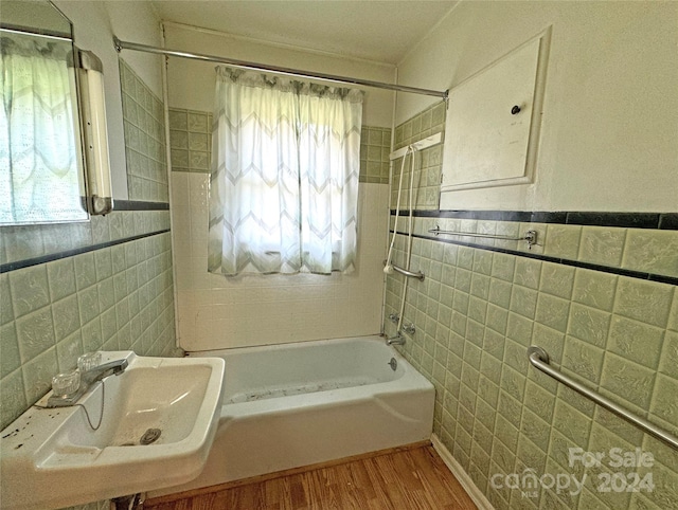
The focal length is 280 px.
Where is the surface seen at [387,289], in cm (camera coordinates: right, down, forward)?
(39, 28, 227)

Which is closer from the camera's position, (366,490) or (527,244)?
(527,244)

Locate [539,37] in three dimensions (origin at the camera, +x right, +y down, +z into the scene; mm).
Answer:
(742, -805, 1038)

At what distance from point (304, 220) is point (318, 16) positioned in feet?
3.84

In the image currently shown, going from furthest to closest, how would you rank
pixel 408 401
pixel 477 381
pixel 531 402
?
pixel 408 401
pixel 477 381
pixel 531 402

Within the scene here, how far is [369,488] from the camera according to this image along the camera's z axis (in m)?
1.40

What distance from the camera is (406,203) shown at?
78.0 inches

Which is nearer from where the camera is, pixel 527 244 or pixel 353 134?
pixel 527 244

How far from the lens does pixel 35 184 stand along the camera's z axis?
0.74 meters

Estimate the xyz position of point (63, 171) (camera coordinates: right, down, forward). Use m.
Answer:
(-0.82, -0.25, 0.83)

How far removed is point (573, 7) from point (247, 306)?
85.6 inches

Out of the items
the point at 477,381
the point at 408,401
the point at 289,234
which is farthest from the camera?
the point at 289,234

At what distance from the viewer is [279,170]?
6.03 feet

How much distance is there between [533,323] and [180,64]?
234 cm

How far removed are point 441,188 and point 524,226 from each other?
59 cm

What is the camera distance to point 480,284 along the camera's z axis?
4.31 ft

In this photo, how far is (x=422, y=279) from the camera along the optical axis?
1.77 m

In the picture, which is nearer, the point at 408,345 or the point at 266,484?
the point at 266,484

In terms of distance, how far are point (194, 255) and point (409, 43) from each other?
2000 mm

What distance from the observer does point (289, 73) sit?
1366 millimetres

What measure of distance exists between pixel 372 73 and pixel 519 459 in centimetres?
240

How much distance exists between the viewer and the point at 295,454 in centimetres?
147

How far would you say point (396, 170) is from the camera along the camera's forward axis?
2113 mm
